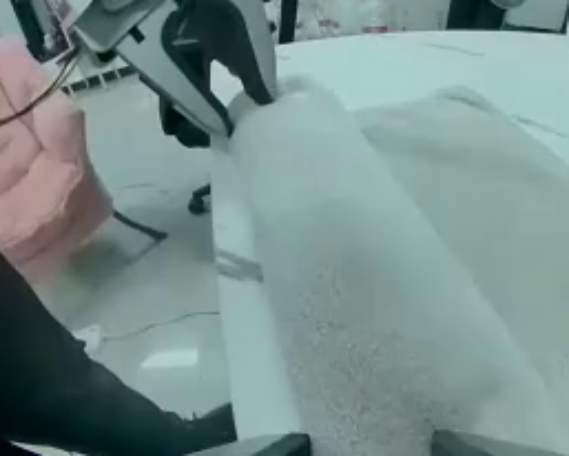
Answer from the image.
[request] Give the depth of the raised towel at (490, 240) relative to the camera.
[reply] 0.177 meters or so.
[request] Figure out whether the point at (238, 377) or the point at (109, 317) is nearer the camera.
[reply] The point at (238, 377) is the nearer one.
[request] Tell me the distance from the viewpoint to the point at (145, 171).
[reply] The point at (145, 171) sits about 1.732 meters away.
[request] Relative to the camera, is the point at (171, 284) nearer than the point at (525, 200)?
[reply] No
[request] For my depth test, please say which of the point at (200, 275) and the point at (118, 85) is the farther object.
[reply] The more distant is the point at (118, 85).
[request] Please compute the straight-line distance between the point at (145, 171) and the raised towel at (490, 240).
[reply] About 1.789 meters apart.
